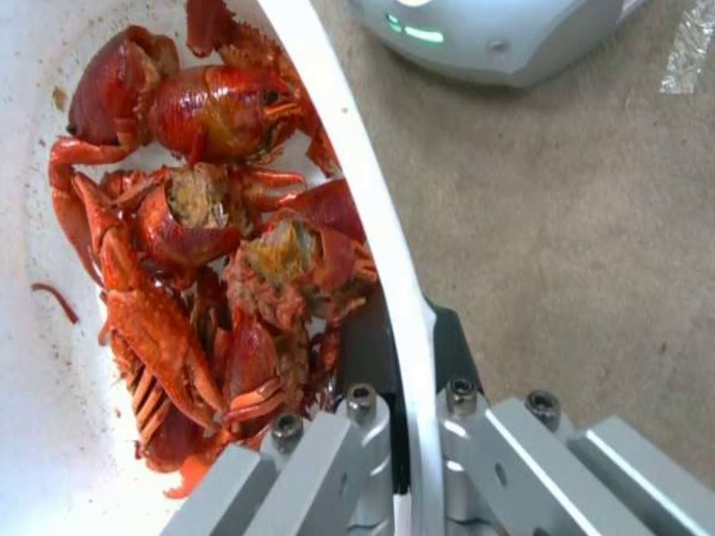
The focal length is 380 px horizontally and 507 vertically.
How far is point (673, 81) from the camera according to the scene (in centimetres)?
60.3

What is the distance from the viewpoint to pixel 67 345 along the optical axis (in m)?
0.178

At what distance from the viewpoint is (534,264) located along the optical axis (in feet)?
2.275

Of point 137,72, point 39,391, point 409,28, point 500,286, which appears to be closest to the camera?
point 137,72

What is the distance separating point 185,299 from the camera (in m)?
0.149

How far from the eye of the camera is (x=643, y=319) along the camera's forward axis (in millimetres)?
628

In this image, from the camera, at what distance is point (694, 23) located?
58.8 cm

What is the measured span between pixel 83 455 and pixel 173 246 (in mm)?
101

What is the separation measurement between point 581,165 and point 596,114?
0.066 meters

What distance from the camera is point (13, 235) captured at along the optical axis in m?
0.165

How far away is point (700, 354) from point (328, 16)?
839mm

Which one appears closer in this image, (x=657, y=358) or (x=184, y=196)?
(x=184, y=196)

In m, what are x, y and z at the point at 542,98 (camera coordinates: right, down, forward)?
(0.335, -0.229, 0.684)

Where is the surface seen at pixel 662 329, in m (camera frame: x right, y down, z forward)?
(0.501, 0.075, 0.617)

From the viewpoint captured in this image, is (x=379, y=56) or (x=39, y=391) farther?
(x=379, y=56)

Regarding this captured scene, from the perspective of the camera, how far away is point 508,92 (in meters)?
0.707

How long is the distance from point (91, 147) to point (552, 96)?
2.368 ft

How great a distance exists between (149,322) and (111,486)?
0.082 meters

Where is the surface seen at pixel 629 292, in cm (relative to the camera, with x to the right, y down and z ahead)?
(46.1, 3.1, 63.6)

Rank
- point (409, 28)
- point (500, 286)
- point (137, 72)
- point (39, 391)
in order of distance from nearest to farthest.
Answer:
point (137, 72), point (39, 391), point (409, 28), point (500, 286)

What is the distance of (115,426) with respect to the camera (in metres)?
0.182

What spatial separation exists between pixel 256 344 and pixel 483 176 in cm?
67.0

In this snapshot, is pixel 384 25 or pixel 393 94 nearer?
pixel 384 25
